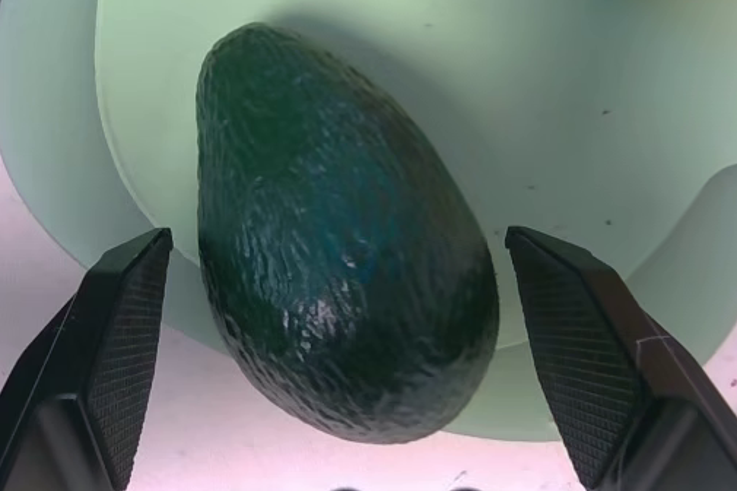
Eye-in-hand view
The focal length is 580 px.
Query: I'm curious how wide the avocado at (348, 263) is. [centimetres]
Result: 4.9 cm.
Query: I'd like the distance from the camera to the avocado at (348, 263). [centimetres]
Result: 9.0 cm.
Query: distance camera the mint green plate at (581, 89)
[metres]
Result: 0.145 m.
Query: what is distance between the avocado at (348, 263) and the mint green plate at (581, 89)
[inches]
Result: 3.7 in.
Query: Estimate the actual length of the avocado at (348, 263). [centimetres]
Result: 8.7 cm.
